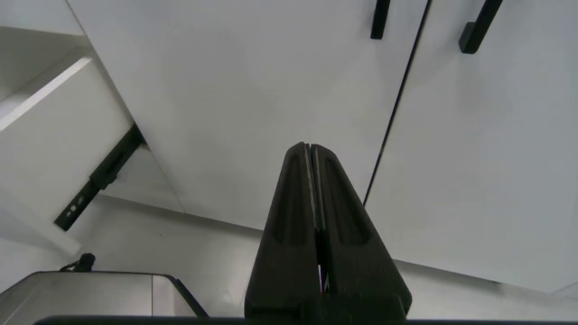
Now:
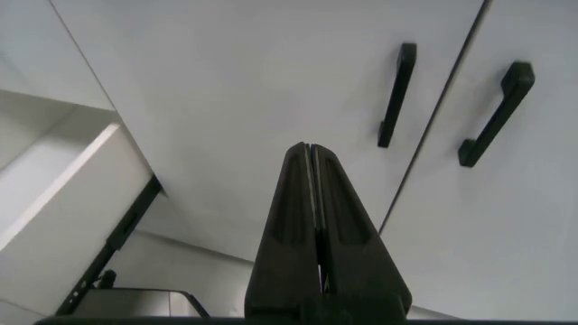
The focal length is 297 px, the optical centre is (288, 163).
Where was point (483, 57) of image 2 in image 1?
out of view
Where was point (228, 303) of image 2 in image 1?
[220, 274]
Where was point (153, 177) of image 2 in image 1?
[133, 125]
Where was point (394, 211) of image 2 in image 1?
[391, 140]
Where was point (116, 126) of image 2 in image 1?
[88, 60]
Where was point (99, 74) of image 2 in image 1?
out of view
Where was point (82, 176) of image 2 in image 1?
[48, 104]
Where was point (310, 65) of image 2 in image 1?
out of view
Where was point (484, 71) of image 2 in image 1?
out of view
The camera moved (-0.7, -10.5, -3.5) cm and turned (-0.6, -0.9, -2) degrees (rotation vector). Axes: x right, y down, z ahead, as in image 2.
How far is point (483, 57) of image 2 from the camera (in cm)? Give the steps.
In image 1: out of view, so can't triangulate
Estimated depth ≈ 23.9 cm
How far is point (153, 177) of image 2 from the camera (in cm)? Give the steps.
In image 1: (133, 125)
Lens distortion: small
Without the rotation = (133, 125) rotated by (0.6, 0.9, 2) degrees = (140, 117)
Parallax in y = 117 - 177 = -60 px
Pixels from centre = 117 - 163 = -46 px
Depth = (focal length * move down - pixels from centre * move ahead) / parallax = (297 * (-10.5) - (-46) * (-3.5)) / (-60) = (-3118.5 - 161) / (-60) = -3279.5 / (-60) = 54.7 cm
